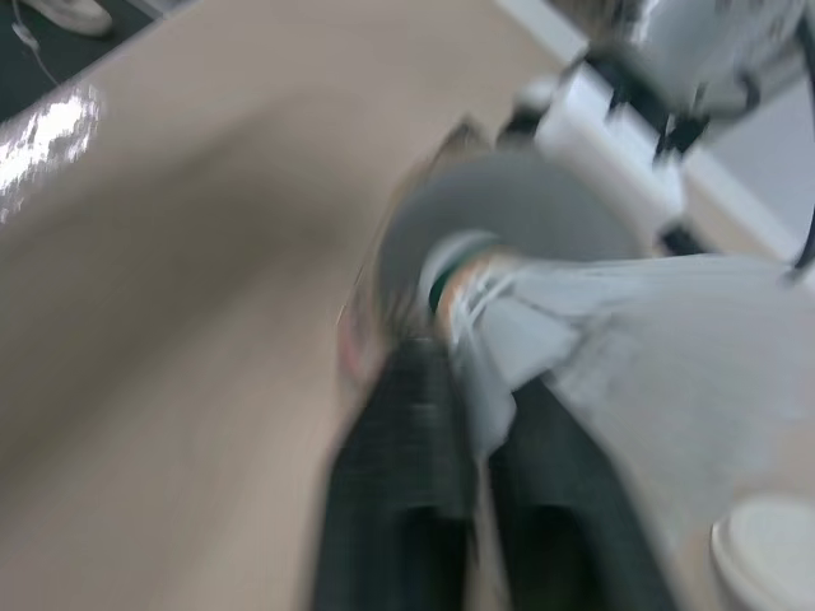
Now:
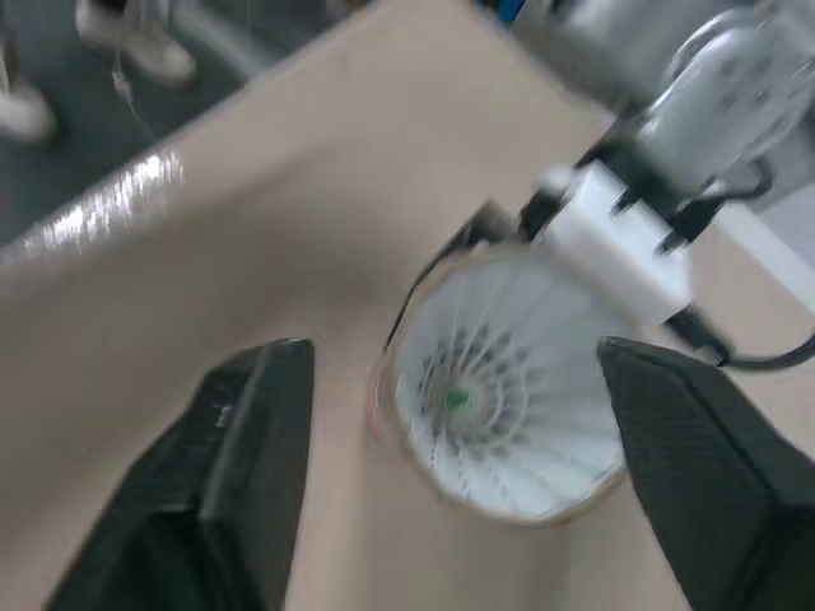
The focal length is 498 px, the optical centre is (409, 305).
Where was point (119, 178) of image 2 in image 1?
[31, 116]
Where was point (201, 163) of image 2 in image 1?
[128, 96]
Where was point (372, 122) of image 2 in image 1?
[314, 50]
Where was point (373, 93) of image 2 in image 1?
[312, 19]
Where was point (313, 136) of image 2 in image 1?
[251, 66]
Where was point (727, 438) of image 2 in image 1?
on the gripper
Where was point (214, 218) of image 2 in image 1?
[150, 157]
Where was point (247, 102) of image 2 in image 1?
[172, 28]
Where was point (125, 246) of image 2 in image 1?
[49, 190]
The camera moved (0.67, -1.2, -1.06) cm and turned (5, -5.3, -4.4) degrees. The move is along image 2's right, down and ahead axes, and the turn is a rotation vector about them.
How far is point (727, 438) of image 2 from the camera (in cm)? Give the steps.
Match in image 1: it moves with the camera, so can't triangulate
Depth ≈ 6.3 cm
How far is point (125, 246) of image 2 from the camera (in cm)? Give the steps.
Match in image 1: (49, 190)
Lens distortion: small
Without the rotation = (49, 190) rotated by (-5, 5.3, 4.4) degrees = (128, 217)
Parallax in y = 217 - 246 = -29 px
Pixels from centre = 217 - 305 = -88 px
Depth = (focal length · move down - pixels from centre · move ahead) / parallax = (498 · (-1.2) - (-88) · (-1.06)) / (-29) = (-597.6 - 93.28) / (-29) = -690.88 / (-29) = 23.8 cm
